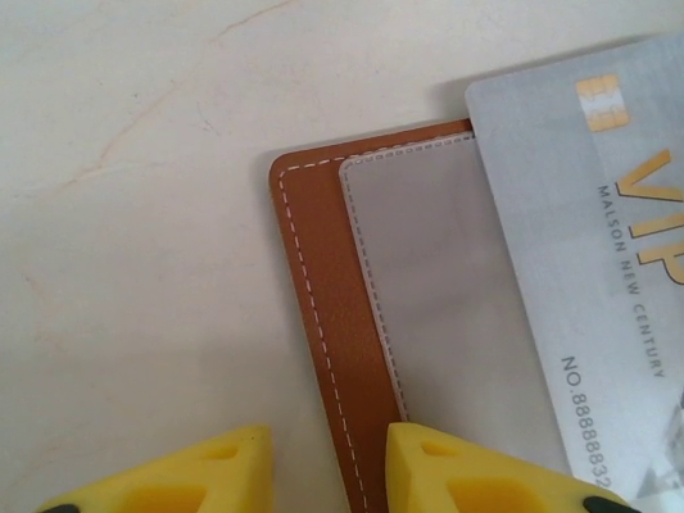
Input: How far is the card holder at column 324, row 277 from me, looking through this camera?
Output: 0.101m
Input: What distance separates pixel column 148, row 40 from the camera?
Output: 0.106m
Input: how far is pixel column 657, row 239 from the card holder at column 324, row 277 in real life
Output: 0.072m
